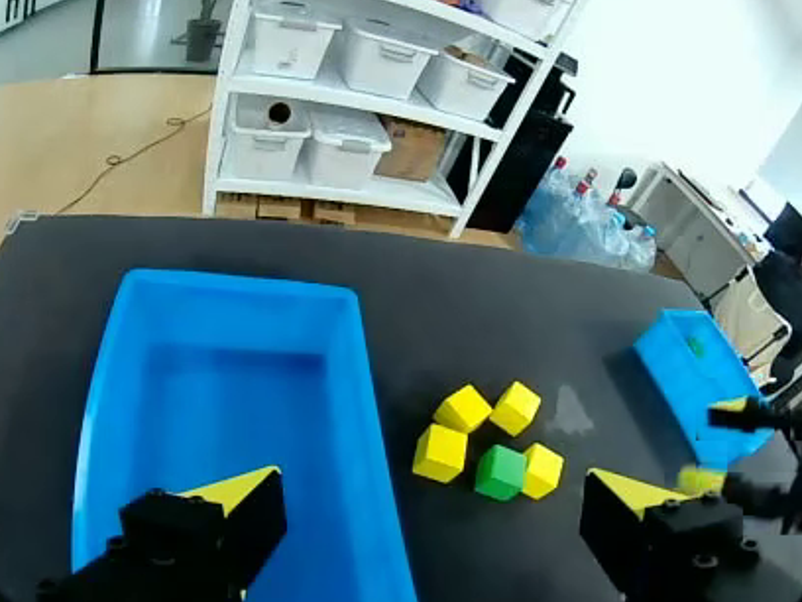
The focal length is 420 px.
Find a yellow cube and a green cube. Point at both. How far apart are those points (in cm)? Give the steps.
Yellow cube: pixel (441, 447), depth ≈ 29.0 cm
Green cube: pixel (502, 467), depth ≈ 29.7 cm
Difference in the image plane ≈ 5.0 cm
Depth difference = 29.7 − 29.0 = 0.7 cm
Distance = √(difference in the image plane² + depth difference²) = √(5.0² + 0.7²) = 5.0 cm
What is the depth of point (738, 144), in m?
2.345
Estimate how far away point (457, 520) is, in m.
0.284
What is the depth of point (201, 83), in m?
2.077
